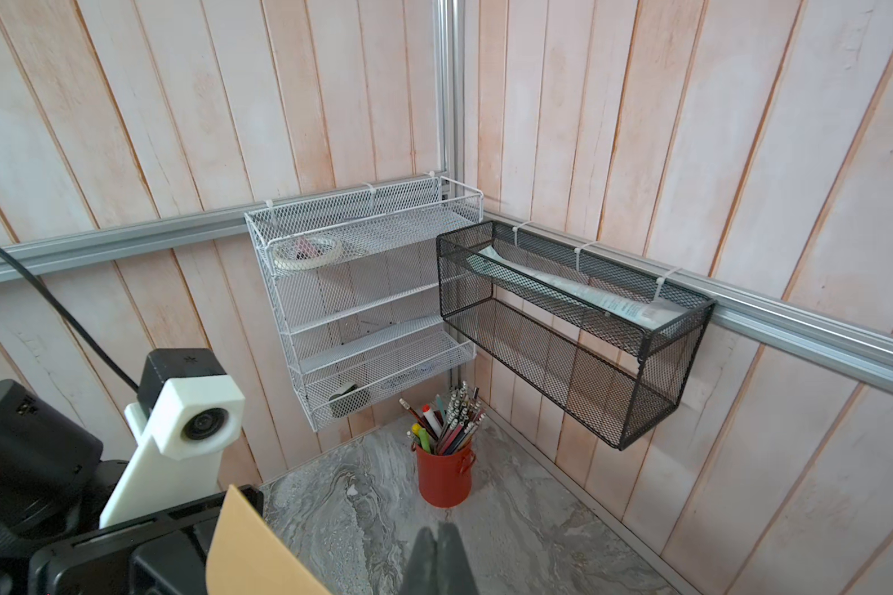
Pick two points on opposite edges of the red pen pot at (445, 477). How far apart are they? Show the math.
Physical size ≈ 8.6 cm
Opposite edges: (418, 477), (471, 473)
Size in the image = √((471 - 418)² + (477 - 473)²) = 53 px
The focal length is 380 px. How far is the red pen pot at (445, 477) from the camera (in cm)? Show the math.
Distance = focal length × physical size / size in the image = 380 × 8.6 / 53 = 61.7 cm
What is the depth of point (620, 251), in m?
0.47
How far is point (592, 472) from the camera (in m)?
0.65
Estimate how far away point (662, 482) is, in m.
0.54
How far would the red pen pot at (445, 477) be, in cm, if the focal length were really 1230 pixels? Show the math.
Distance = focal length × physical size / size in the image = 1230 × 8.6 / 53 = 199.6 cm
